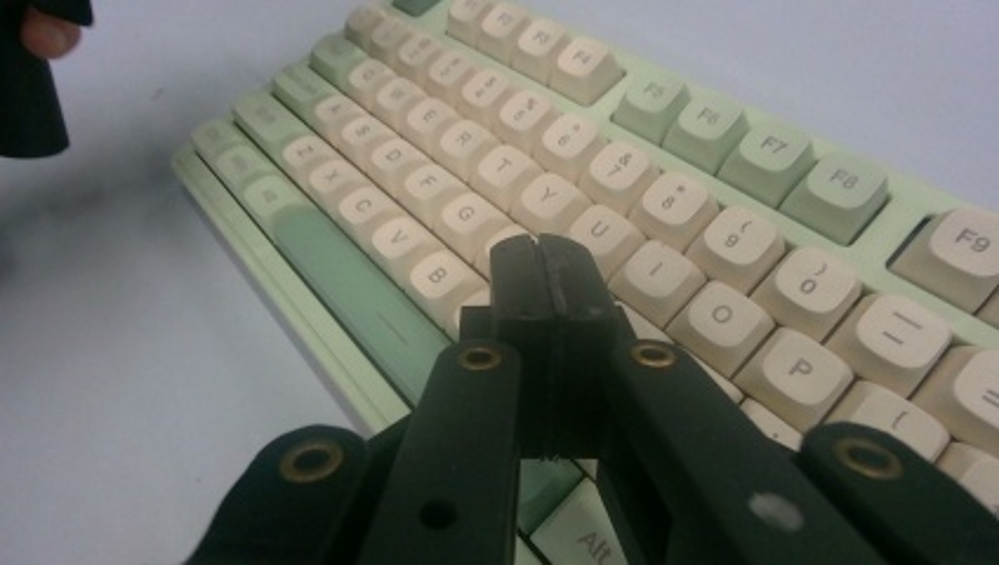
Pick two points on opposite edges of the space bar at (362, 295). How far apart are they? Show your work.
Physical span: about 1.7 cm
Opposite edges: (336, 318), (384, 276)
Apparent span = sqrt((384 - 336)^2 + (318 - 276)^2) = 64 px
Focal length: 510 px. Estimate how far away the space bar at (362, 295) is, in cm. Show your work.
Depth = focal length * physical span / apparent span = 510 * 1.7 / 64 = 13.5 cm
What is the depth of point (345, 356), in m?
0.14
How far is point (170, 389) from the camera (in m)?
0.17
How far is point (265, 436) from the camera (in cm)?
15.3
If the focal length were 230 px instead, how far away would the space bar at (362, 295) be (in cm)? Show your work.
Depth = focal length * physical span / apparent span = 230 * 1.7 / 64 = 6.1 cm
